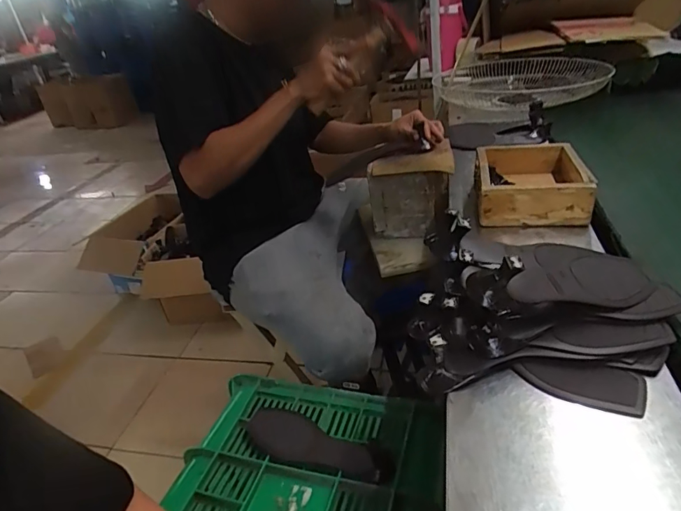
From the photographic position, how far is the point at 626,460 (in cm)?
34.9

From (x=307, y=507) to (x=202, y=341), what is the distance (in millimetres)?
1379

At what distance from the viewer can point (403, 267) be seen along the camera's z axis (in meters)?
0.859

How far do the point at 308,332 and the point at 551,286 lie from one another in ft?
1.413

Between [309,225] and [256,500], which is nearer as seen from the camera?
[256,500]

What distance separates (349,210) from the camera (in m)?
1.086

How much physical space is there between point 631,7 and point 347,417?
174.4 centimetres

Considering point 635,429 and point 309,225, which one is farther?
point 309,225

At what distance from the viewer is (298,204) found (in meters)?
1.062

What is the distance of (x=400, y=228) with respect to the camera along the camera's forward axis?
0.910m

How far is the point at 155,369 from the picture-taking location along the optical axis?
1.849 meters

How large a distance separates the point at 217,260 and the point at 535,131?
83.8 centimetres

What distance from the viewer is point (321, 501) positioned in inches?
23.39

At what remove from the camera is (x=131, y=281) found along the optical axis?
2.288m

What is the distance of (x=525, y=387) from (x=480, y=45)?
146.2cm

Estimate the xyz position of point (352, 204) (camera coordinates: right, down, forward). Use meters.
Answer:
(0.029, -0.122, 1.091)

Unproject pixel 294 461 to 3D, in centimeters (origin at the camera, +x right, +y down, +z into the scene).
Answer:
(-6.4, 28.8, 63.5)

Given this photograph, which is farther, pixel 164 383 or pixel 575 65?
pixel 164 383

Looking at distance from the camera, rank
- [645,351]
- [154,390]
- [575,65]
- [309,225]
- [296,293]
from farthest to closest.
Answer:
1. [154,390]
2. [575,65]
3. [309,225]
4. [296,293]
5. [645,351]

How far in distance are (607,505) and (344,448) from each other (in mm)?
382

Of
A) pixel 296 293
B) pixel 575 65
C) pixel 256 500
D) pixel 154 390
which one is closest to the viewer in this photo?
pixel 256 500

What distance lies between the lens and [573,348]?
0.434 meters

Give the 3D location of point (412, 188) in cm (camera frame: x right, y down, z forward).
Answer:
(13.7, -12.6, 85.9)
